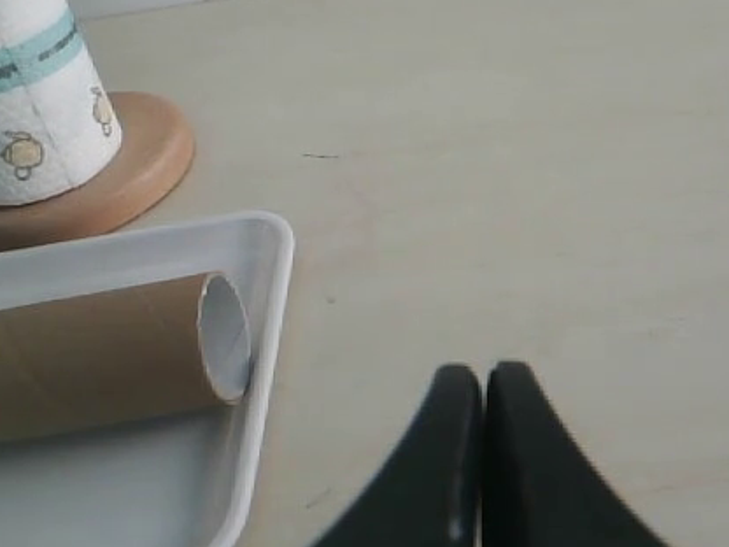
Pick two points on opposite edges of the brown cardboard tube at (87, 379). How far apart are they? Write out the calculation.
Real size: about 4.9 cm
Edges: (73, 297), (96, 428)
Size in the image = sqrt((96 - 73)^2 + (428 - 297)^2) = 133 px
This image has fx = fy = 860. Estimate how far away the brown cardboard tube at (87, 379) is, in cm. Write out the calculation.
Depth = focal length * real size / size in the image = 860 * 4.9 / 133 = 31.7 cm
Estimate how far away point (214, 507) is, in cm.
30.9
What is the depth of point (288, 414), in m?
0.339
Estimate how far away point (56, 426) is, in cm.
31.8
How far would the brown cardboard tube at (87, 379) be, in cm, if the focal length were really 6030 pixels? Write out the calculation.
Depth = focal length * real size / size in the image = 6030 * 4.9 / 133 = 222.2 cm
